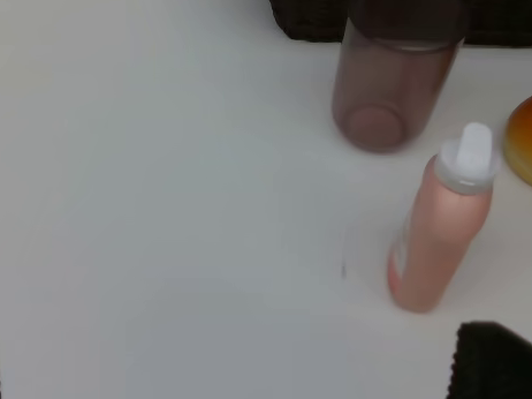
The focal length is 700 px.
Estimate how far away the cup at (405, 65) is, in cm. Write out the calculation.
Real size ≈ 6.2 cm
Opposite edges: (341, 53), (447, 74)
Size in the image = √((447 - 341)² + (74 - 53)²) = 108 px
Depth = focal length · real size / size in the image = 700 · 6.2 / 108 = 40.2 cm
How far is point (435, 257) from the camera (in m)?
0.35
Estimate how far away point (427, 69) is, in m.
0.40
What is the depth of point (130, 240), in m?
0.43
